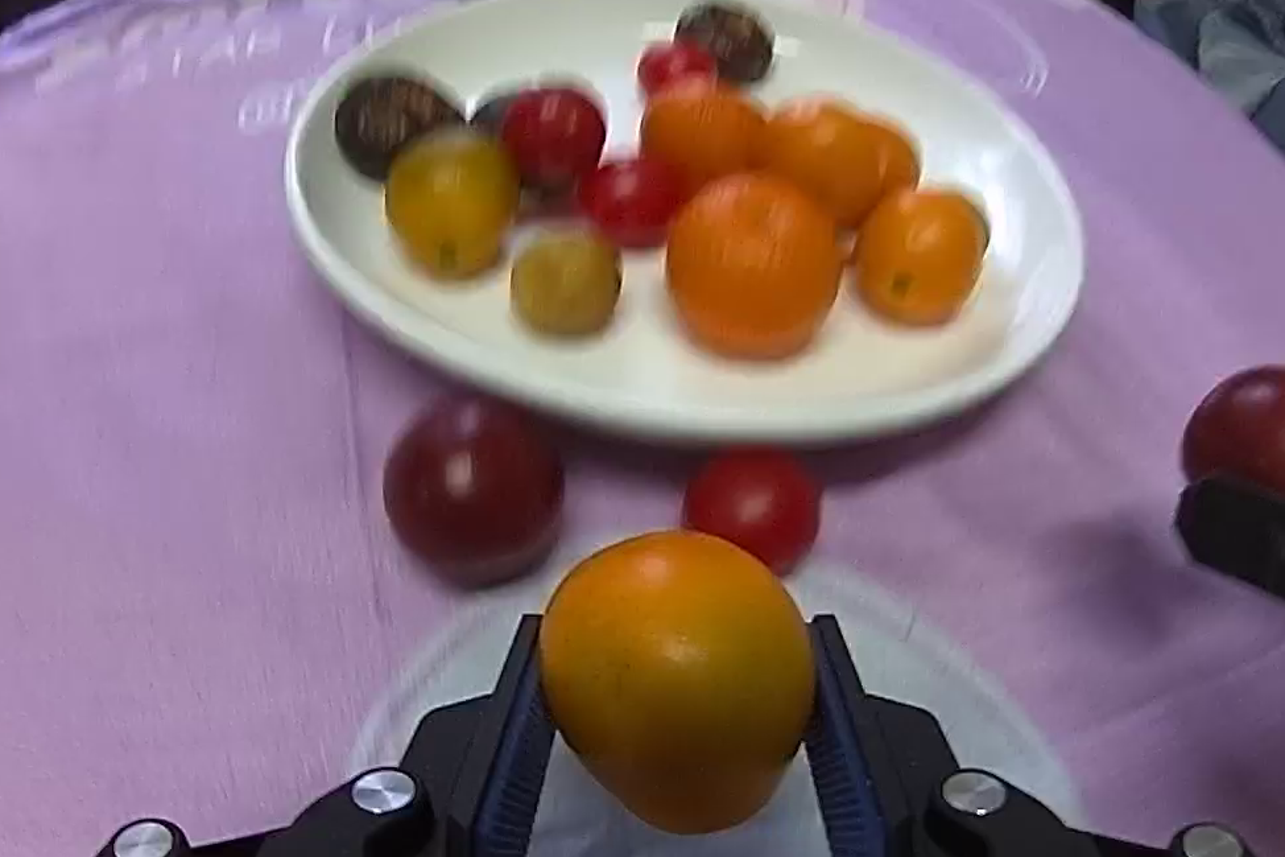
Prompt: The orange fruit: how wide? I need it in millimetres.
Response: Measured across, the orange fruit comes to 39 millimetres.

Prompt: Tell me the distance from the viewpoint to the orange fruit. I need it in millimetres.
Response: The orange fruit sits 94 millimetres from the camera.

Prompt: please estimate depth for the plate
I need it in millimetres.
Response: The plate appears at a camera distance of 211 millimetres.

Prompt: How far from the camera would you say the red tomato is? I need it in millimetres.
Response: The red tomato lies at roughly 169 millimetres from the camera.

